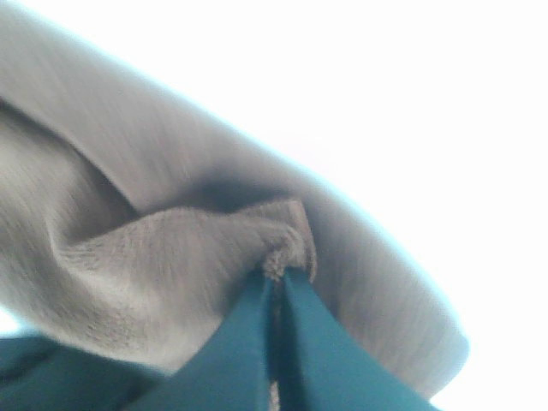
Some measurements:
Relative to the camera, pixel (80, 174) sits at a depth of 0.130 metres.
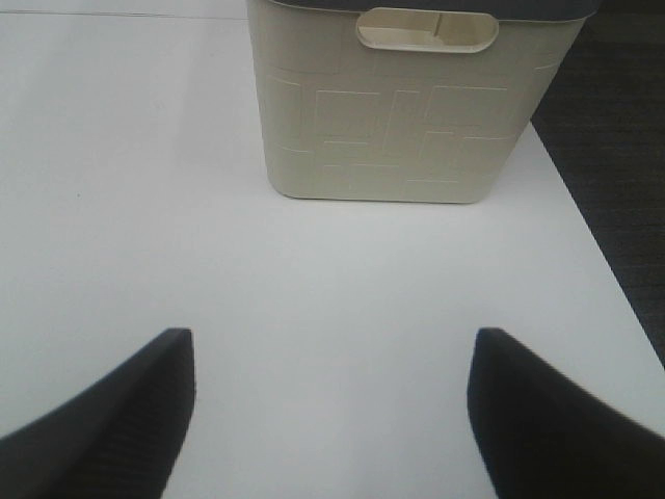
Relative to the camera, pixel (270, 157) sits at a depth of 0.390 metres.
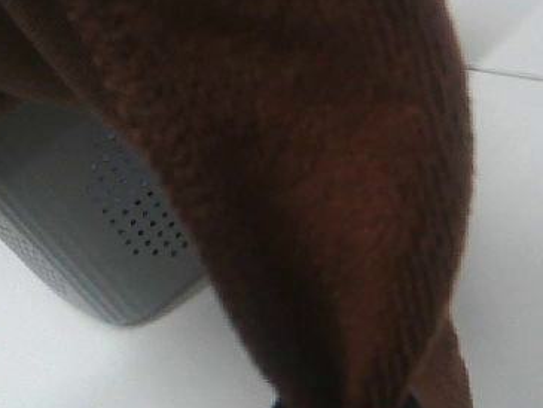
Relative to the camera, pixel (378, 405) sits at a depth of 0.093 metres.
